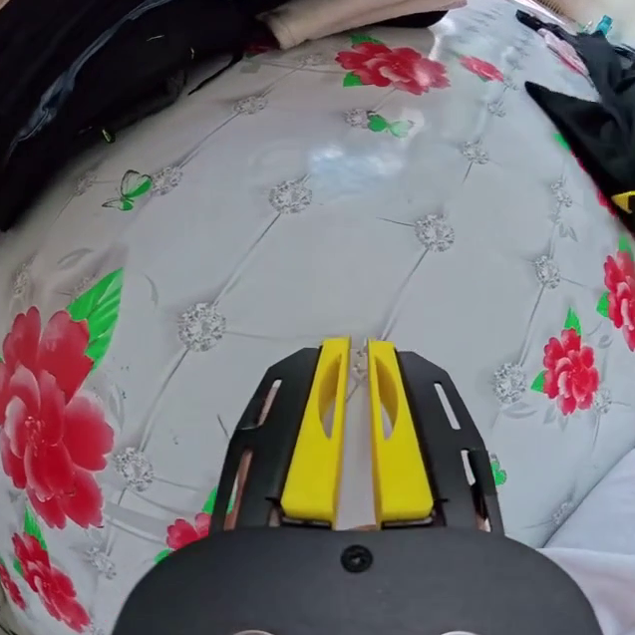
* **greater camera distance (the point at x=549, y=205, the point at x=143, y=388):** The point at x=549, y=205
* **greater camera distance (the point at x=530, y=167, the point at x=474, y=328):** The point at x=530, y=167
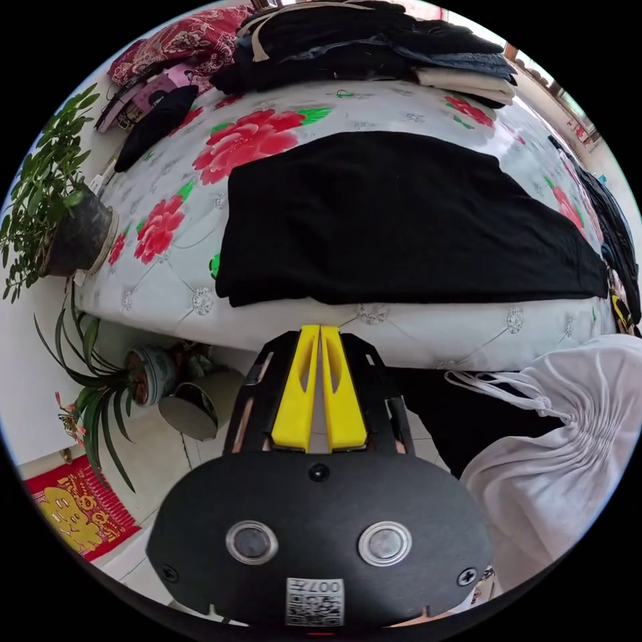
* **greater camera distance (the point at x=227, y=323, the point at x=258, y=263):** The point at x=227, y=323
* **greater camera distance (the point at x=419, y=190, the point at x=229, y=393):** The point at x=229, y=393
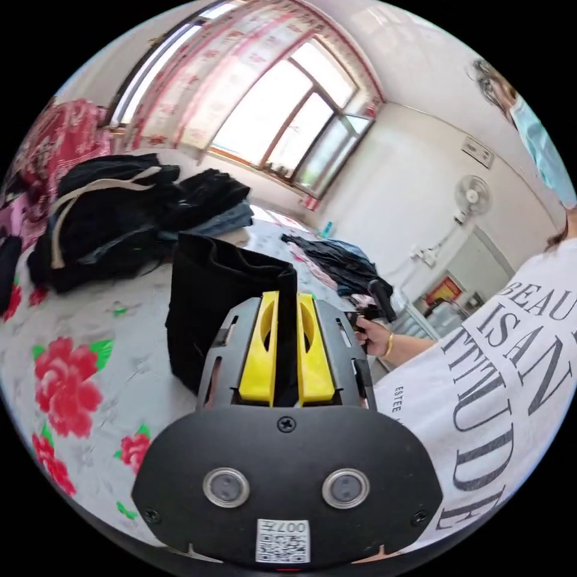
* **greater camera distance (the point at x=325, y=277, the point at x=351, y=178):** The point at x=351, y=178
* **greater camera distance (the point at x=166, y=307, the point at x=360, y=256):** The point at x=360, y=256
